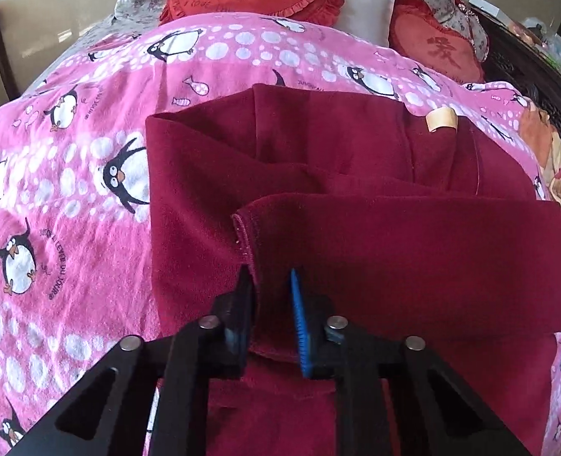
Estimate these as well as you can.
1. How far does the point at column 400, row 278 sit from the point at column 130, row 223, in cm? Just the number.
16.4
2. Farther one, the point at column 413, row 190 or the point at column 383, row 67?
point at column 383, row 67
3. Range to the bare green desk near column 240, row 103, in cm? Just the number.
not visible
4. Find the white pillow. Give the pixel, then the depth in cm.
column 362, row 3, 44.3 centimeters
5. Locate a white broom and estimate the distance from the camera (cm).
white broom not found
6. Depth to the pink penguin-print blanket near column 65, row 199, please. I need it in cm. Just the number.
13.5
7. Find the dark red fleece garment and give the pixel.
column 357, row 174
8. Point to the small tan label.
column 442, row 119
